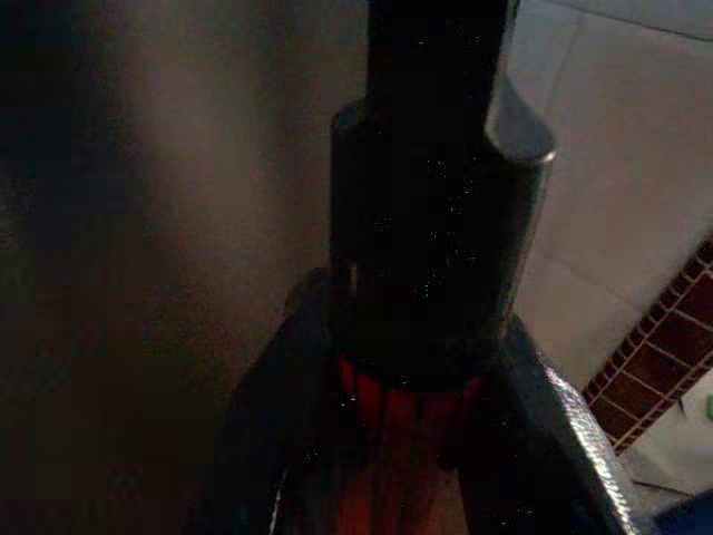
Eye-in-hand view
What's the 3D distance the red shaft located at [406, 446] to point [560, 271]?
48.1 cm
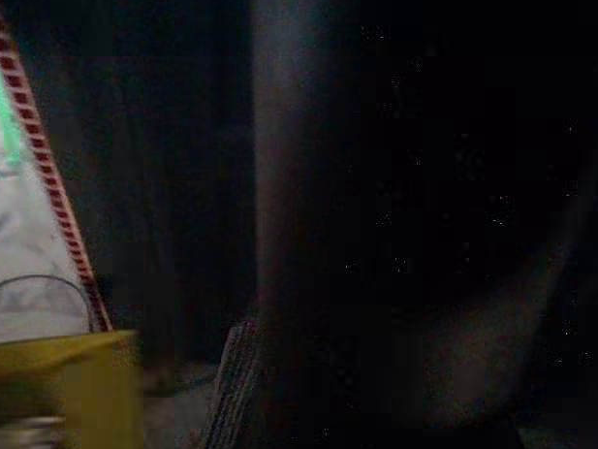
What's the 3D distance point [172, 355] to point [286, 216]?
87.3 cm
